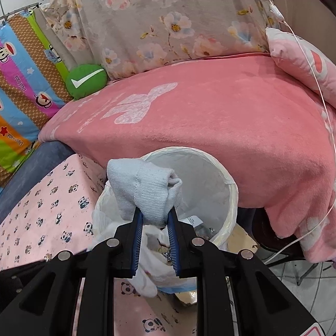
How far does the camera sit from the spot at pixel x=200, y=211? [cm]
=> About 40.7 cm.
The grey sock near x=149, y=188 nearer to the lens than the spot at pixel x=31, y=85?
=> Yes.
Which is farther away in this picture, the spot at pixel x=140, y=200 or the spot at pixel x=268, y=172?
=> The spot at pixel x=268, y=172.
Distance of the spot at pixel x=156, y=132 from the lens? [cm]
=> About 35.0 cm.
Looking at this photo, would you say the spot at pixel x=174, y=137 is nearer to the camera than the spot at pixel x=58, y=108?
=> Yes.
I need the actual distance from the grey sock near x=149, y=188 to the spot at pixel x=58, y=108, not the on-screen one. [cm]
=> About 129.8 cm.
